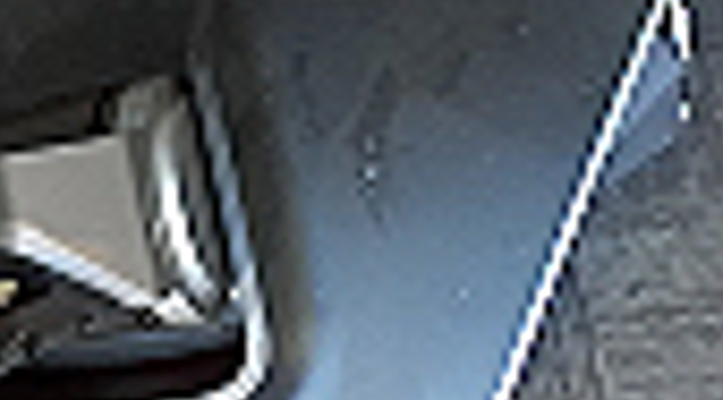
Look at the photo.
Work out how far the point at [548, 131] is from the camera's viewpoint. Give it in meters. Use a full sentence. The camera sees the point at [548, 131] at a depth of 0.399 meters.
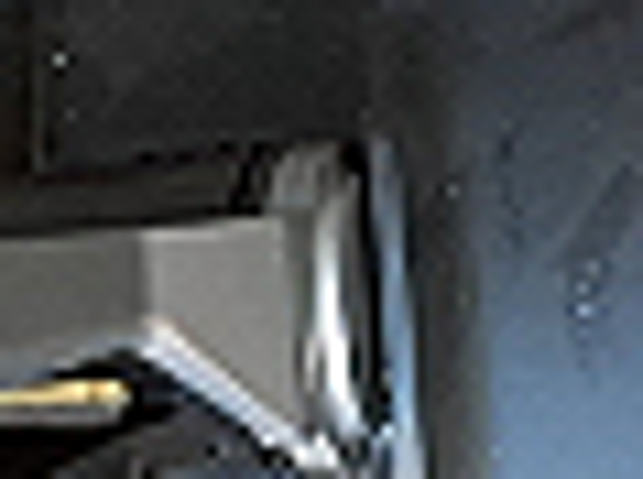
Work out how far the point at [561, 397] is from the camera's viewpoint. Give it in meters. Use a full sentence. The camera sees the point at [561, 397] at a depth of 0.392 meters.
